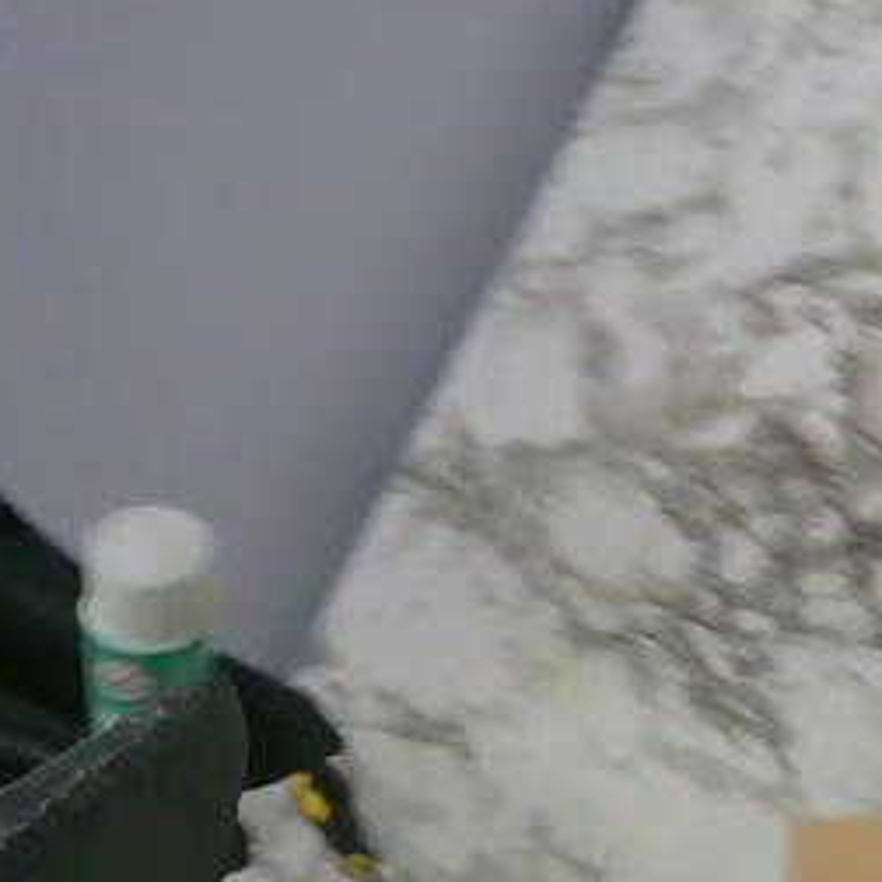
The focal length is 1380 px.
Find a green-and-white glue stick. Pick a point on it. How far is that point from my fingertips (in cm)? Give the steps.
Where the fingertips would meet: pixel (590, 708), depth ≈ 14.9 cm
Green-and-white glue stick: pixel (148, 607), depth ≈ 20.4 cm
Forward = object depth - fingertip depth = 20.4 - 14.9 = 5.5 cm
Right of the fingertips ≈ -6.8 cm
Down from the fingertips ≈ -0.8 cm
Straight-line distance = sqrt(forward^2 + right^2 + down^2) = sqrt(5.5^2 + (-6.8)^2 + (-0.8)^2) = 8.8 cm
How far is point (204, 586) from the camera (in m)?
0.209
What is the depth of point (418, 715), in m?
0.719
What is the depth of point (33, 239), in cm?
71.6
